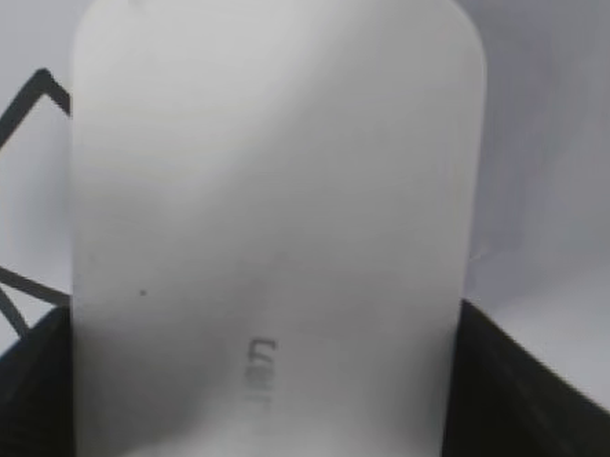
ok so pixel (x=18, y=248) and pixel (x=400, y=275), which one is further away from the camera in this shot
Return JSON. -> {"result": "pixel (x=18, y=248)"}
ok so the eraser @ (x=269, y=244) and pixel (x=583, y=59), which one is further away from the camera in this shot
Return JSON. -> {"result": "pixel (x=583, y=59)"}
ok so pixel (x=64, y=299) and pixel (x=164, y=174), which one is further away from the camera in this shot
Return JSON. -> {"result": "pixel (x=64, y=299)"}
